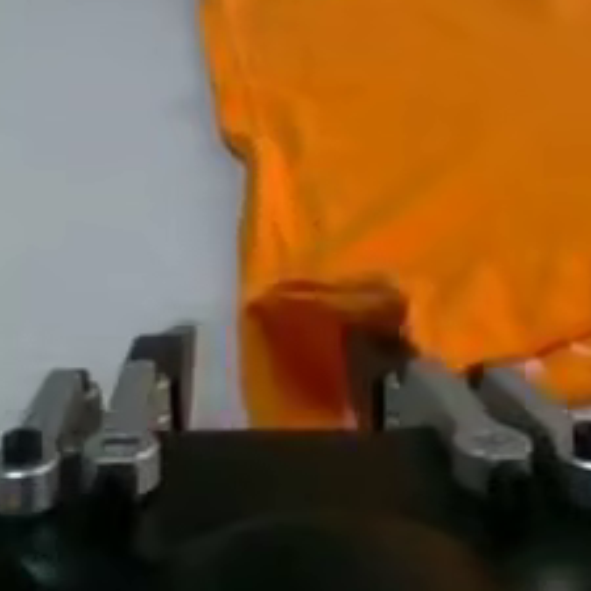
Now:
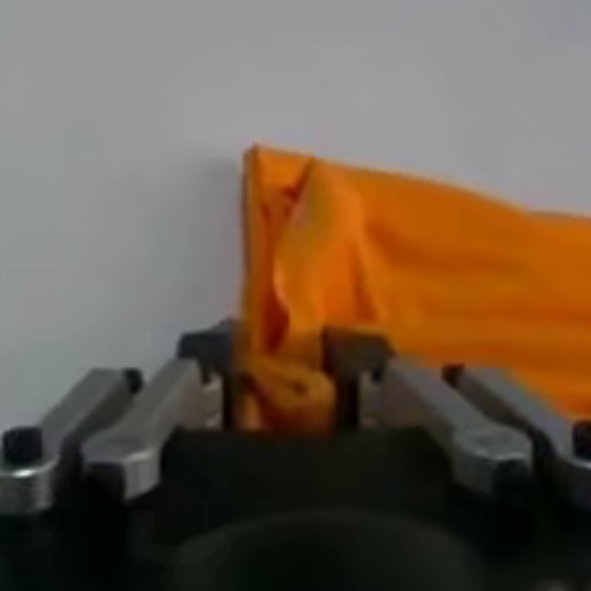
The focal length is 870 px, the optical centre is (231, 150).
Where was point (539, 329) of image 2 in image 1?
[470, 182]
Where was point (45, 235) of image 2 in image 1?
[71, 236]
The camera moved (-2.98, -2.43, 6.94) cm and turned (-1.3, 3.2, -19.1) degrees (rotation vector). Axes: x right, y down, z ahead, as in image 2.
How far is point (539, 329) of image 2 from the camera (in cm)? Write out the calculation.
Same point in image 1: (470, 182)
Lens distortion: small
Without the rotation = (470, 182) rotated by (1.3, -3.2, 19.1) degrees = (399, 230)
Shift in x = 399 − 539 = -140 px
Pixels from centre = 399 − 231 = 168 px
Depth = (focal length × move right − pixels from centre × move ahead) ÷ shift = (870 × (-2.98) − 168 × 6.94) ÷ (-140) = (-2592.6 − 1165.92) ÷ (-140) = -3758.52 ÷ (-140) = 26.8 cm
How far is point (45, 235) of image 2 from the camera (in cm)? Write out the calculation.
Same point in image 1: (71, 236)
Lens distortion: small
Without the rotation = (71, 236) rotated by (1.3, -3.2, 19.1) degrees = (5, 152)
Shift in y = 152 − 235 = -83 px
Pixels from centre = 152 − 150 = 2 px
Depth = (focal length × move down − pixels from centre × move ahead) ÷ shift = (870 × (-2.43) − 2 × 6.94) ÷ (-83) = (-2114.1 − 13.88) ÷ (-83) = -2127.98 ÷ (-83) = 25.6 cm
